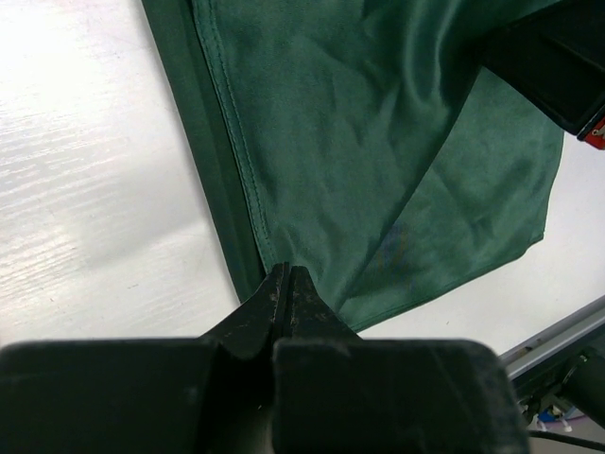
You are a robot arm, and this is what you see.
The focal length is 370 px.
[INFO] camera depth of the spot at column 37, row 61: 13.8 centimetres
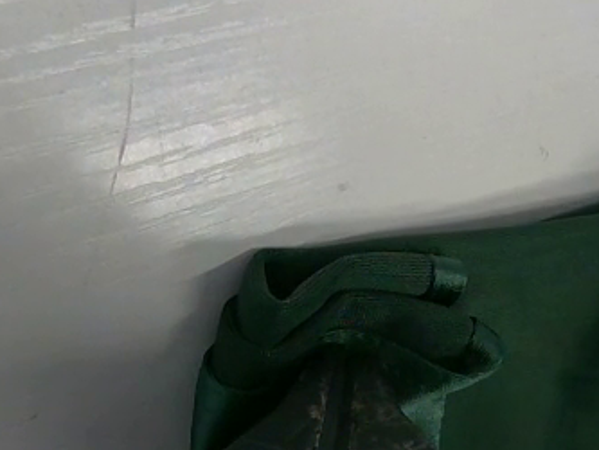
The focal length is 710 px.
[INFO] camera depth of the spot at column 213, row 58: 11.5 centimetres
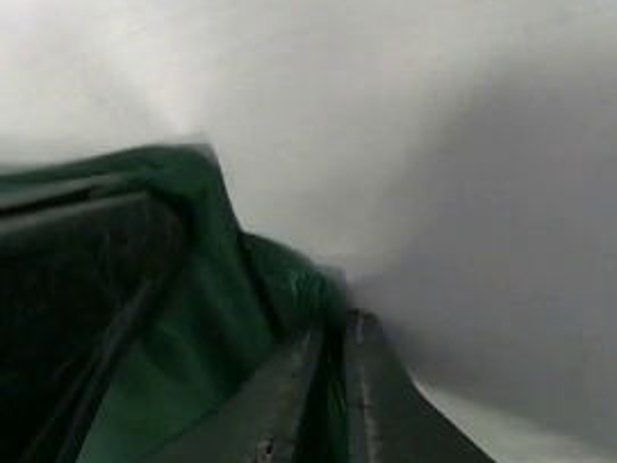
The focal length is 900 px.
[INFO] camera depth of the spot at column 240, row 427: 9.7 centimetres
